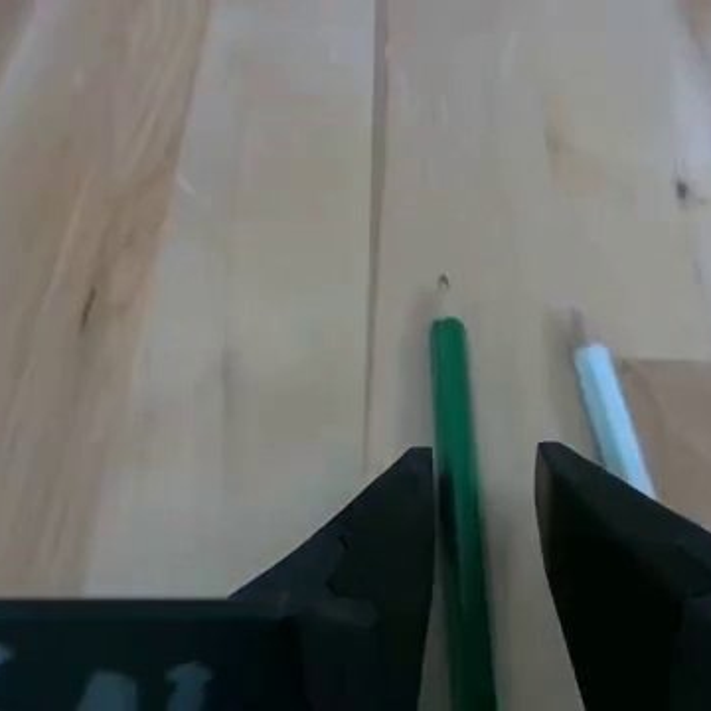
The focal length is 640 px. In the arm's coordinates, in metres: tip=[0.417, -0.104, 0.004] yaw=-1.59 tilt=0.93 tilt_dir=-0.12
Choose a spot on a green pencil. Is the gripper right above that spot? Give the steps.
Green pencil: pixel (455, 423)
Where the gripper would land: (477, 481)
Error right in the image ≈ -0.004 m
Error up in the image ≈ 0.011 m
Image right, in the arm's axes = (cos(yaw), sin(yaw)) = (cos(-1.59), sin(-1.59)) = (-0.019, -1.000)
Image up, in the arm's axes = (-sin(yaw), cos(yaw)) = (1.000, -0.019)
Move = error right * image right + error up * image up = -0.004 * (-0.019, -1.000) + 0.011 * (1.000, -0.019) = (0.011, 0.004) m
Goal = tip + move = (0.417, -0.104) + (0.011, 0.004) = (0.428, -0.100) m
Length of the move = sqrt(0.011^2 + 0.004^2) = 0.012 m
Lined up (within 0.02 m)? 0.012 < 0.02, so yes
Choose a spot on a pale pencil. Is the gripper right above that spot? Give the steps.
Pale pencil: pixel (605, 413)
Where the gripper would land: (477, 481)
Error right in the image ≈ 0.026 m
Error up in the image ≈ 0.014 m
Image right, in the arm's axes = (cos(yaw), sin(yaw)) = (cos(-1.59), sin(-1.59)) = (-0.019, -1.000)
Image up, in the arm's axes = (-sin(yaw), cos(yaw)) = (1.000, -0.019)
Move = error right * image right + error up * image up = 0.026 * (-0.019, -1.000) + 0.014 * (1.000, -0.019) = (0.014, -0.026) m
Goal = tip + move = (0.417, -0.104) + (0.014, -0.026) = (0.431, -0.130) m
Length of the move = sqrt(0.014^2 + (-0.026)^2) = 0.030 m
Lined up (within 0.02 m)? 0.030 >= 0.02, so no
